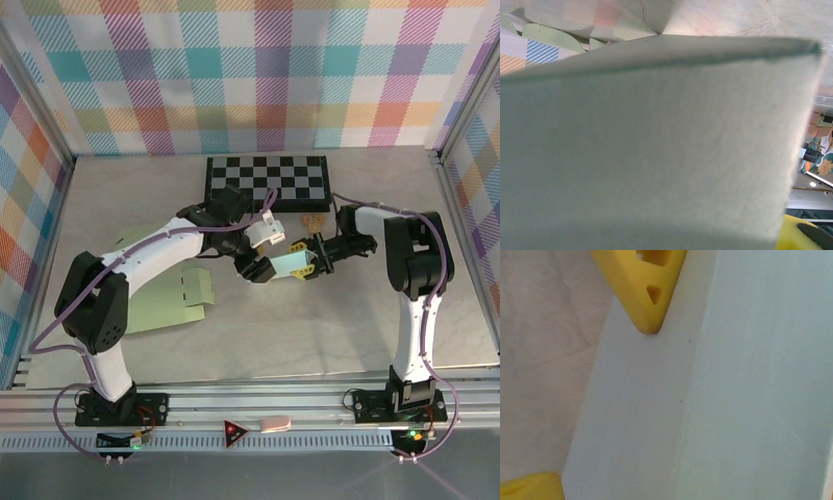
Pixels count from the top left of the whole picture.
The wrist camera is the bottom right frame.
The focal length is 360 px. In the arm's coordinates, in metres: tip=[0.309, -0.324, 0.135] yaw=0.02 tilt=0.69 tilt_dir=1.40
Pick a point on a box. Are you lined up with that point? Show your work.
Box: pixel (745, 347)
Where the gripper would land if lowered straight down: (698, 492)
Gap right in the picture ~ 0.007 m
Gap up in the picture ~ 0.033 m
Picture right, in the arm's axes = (cos(yaw), sin(yaw)) = (cos(0.02), sin(0.02)) = (1.000, 0.020)
Picture up, in the arm's axes = (-sin(yaw), cos(yaw)) = (-0.020, 1.000)
Move = gap right * picture right + gap up * picture up = 0.007 * (1.000, 0.020) + 0.033 * (-0.020, 1.000) = (0.006, 0.033) m
New position = tip + move = (0.309, -0.324) + (0.006, 0.033) = (0.315, -0.291) m
Length of the move = sqrt(0.006**2 + 0.033**2) = 0.034 m
Lined up (within 0.02 m)? 0.034 >= 0.02, so no
